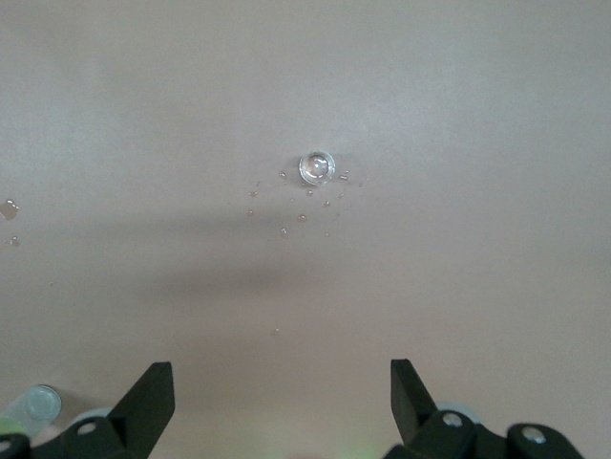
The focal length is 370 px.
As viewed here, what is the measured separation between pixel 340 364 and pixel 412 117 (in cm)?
43.3

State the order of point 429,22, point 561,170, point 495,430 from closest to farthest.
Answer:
point 429,22 < point 561,170 < point 495,430

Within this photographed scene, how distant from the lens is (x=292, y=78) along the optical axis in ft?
1.847

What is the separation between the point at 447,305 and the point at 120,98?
0.628m

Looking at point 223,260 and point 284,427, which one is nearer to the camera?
point 223,260

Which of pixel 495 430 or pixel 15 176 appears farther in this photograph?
pixel 495 430

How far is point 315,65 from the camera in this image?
22.00 inches

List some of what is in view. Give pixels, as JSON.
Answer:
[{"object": "glass cup", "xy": [317, 167]}]

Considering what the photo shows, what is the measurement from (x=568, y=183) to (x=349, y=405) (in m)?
0.526

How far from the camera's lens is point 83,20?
55.1 cm

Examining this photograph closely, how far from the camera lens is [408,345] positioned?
25.27 inches

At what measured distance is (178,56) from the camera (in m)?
0.559

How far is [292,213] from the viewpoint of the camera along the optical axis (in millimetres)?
602

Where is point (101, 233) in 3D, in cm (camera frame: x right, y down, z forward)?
(-34.4, 0.5, 61.3)

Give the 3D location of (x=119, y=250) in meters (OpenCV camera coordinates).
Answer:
(-0.316, 0.032, 0.618)

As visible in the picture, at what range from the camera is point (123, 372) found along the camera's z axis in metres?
0.660

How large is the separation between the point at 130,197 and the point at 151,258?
10.6cm

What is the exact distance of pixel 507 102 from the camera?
0.566 m
